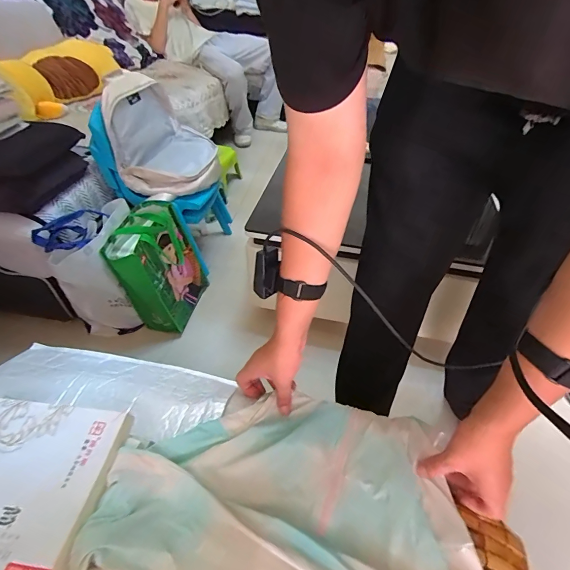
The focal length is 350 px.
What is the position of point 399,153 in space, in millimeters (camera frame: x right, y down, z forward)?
(152, -174, 462)

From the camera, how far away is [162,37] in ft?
6.78

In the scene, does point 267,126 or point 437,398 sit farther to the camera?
point 267,126

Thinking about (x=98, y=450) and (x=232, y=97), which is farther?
(x=232, y=97)

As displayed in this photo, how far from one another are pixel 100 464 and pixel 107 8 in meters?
2.35

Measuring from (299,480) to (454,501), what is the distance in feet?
0.64

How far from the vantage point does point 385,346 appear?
0.76 metres

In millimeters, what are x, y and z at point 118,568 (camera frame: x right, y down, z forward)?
(-157, 267, 328)

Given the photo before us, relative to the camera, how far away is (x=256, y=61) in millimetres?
2107

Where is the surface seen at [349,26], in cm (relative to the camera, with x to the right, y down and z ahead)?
(5.2, -20.6, 27.8)

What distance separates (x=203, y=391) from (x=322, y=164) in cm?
37.4

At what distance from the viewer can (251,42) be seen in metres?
2.11

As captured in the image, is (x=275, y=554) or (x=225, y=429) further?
(x=225, y=429)

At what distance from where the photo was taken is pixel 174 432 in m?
0.47

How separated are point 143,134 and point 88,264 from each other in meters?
0.50

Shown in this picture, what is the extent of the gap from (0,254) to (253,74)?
1800 millimetres

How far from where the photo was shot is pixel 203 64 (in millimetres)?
2039

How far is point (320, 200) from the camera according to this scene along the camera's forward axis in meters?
0.40

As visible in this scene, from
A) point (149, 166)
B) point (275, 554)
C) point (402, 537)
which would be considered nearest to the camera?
point (275, 554)

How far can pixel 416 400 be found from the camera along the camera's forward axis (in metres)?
1.03

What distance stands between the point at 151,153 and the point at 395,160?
3.138 feet

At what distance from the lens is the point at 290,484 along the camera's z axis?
42.0 centimetres

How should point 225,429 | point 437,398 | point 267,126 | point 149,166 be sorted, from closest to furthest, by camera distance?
1. point 225,429
2. point 437,398
3. point 149,166
4. point 267,126
